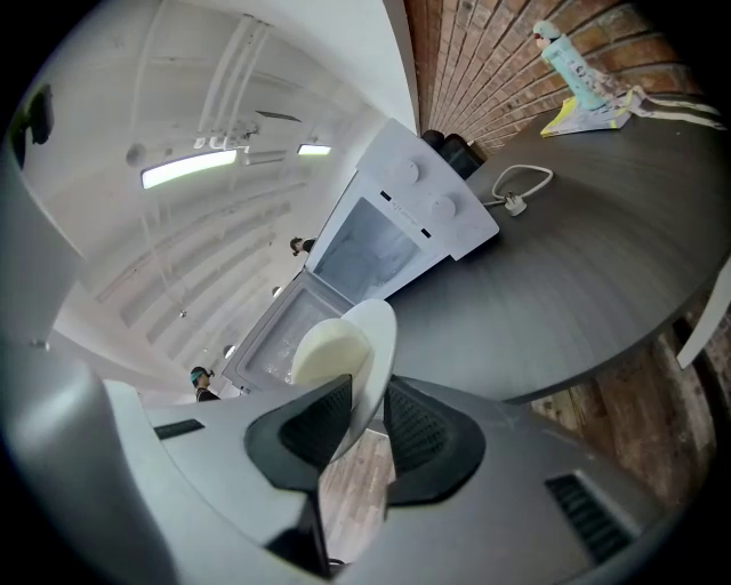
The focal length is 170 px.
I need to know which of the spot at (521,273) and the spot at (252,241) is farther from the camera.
the spot at (252,241)
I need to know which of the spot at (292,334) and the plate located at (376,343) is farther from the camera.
the spot at (292,334)
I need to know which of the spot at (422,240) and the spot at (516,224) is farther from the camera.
the spot at (422,240)
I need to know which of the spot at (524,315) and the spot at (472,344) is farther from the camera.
the spot at (472,344)
